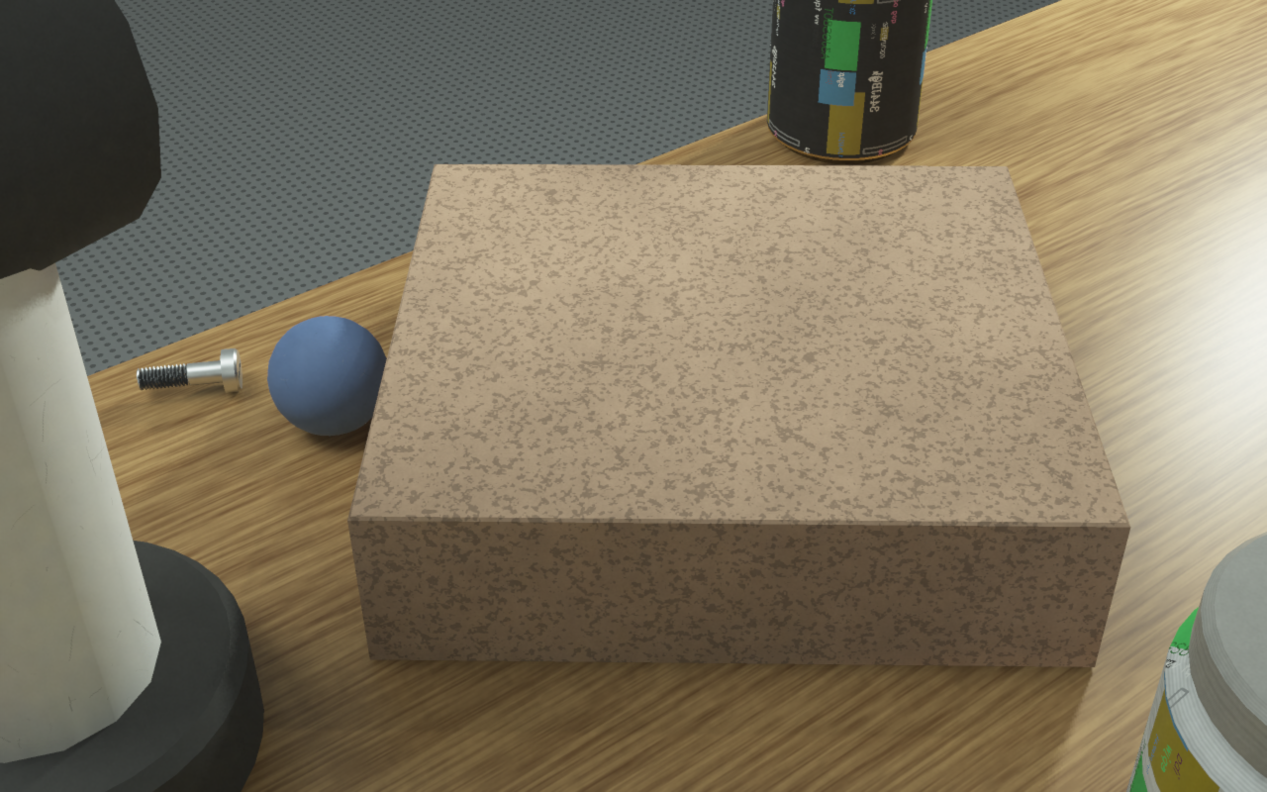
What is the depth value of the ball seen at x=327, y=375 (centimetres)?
49.7 centimeters

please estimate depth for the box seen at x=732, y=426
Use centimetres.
43.8 centimeters

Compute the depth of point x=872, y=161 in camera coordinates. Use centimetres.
66.8 centimeters

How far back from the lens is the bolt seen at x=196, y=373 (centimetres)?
53.5 centimeters

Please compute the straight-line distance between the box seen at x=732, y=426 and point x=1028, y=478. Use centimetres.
8.2 centimeters

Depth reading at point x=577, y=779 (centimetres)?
40.9 centimeters

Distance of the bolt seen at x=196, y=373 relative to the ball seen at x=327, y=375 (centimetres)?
6.5 centimeters

